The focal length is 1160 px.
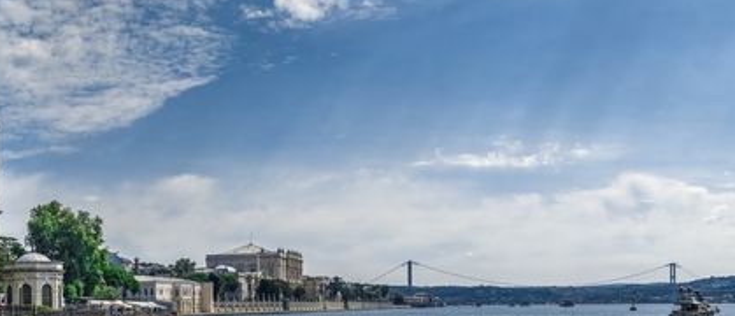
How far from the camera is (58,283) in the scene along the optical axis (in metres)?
71.9

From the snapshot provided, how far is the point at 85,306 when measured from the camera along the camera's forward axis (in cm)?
7693

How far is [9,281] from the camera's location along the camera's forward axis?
7067 cm

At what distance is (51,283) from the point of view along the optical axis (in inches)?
2808

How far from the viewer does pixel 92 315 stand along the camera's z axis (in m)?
70.5
